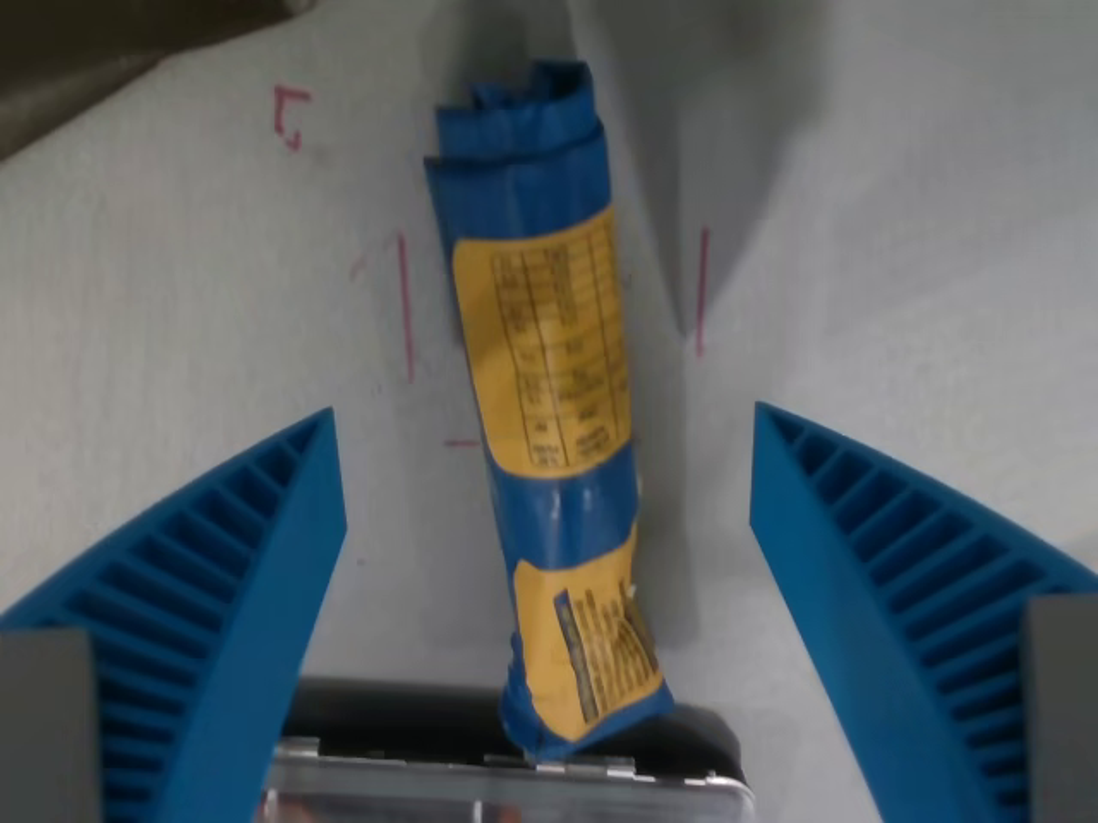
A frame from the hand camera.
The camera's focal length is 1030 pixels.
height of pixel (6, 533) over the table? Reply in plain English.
It's 0.0 cm up.
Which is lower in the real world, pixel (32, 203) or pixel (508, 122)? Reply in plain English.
Pixel (32, 203) is lower.
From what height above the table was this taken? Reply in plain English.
The camera is at 21.7 cm.
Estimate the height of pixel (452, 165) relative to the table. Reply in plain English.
It's 2.5 cm up.
